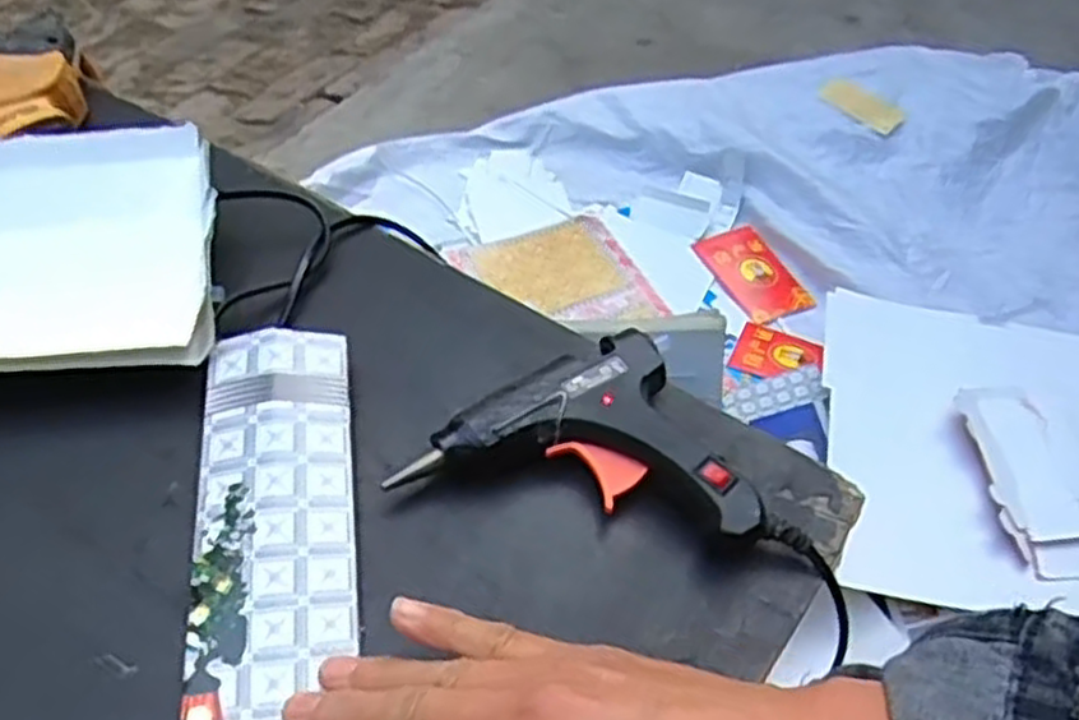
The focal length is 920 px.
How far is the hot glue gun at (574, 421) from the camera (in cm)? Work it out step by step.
Endpoints: (386, 478), (762, 527)
True size ≈ 15.6 cm
Size in pixels = √((762 - 386)² + (527 - 478)²) = 379 px
Depth = focal length × true size / size in pixels = 920 × 15.6 / 379 = 37.9 cm
